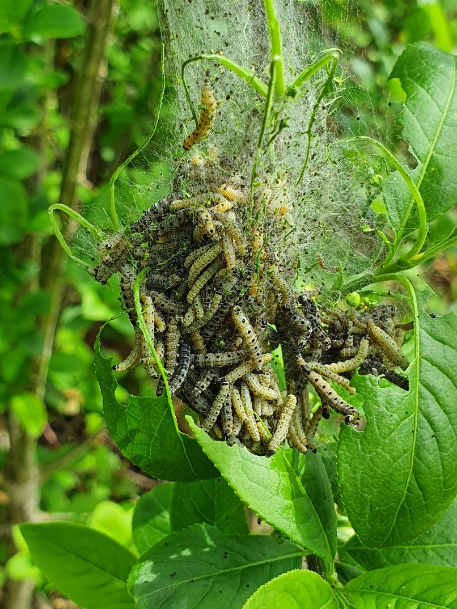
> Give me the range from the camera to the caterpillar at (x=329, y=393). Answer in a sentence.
That's 20.0 cm.
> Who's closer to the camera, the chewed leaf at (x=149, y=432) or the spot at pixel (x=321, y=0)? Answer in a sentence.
The chewed leaf at (x=149, y=432) is the nearer one.
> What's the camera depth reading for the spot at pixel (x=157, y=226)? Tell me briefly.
Approximately 19.3 cm.
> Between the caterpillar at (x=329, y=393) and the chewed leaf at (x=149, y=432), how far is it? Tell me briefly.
Somewhere around 4.4 cm.
